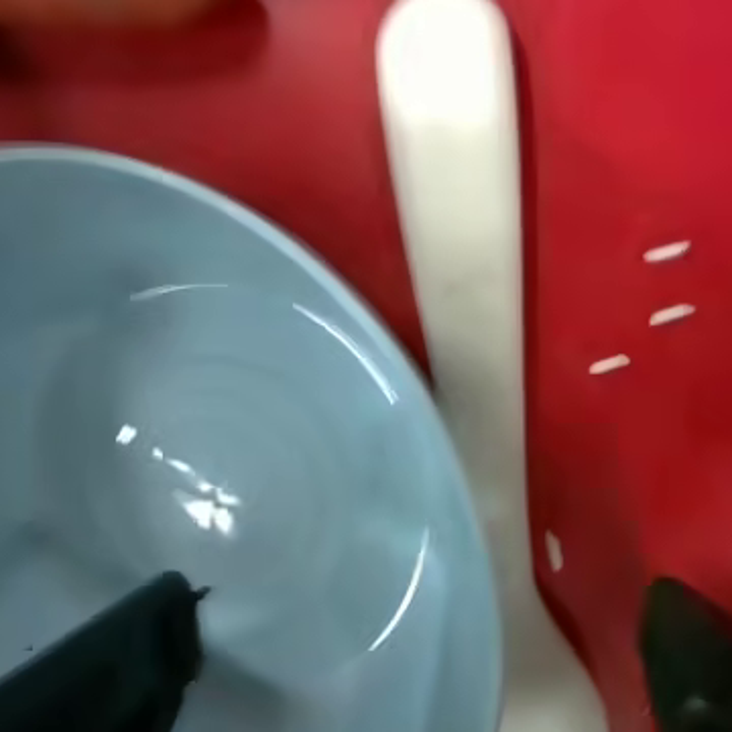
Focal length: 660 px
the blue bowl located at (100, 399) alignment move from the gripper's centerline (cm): left by 6; up by 1
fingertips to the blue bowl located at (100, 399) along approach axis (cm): 4
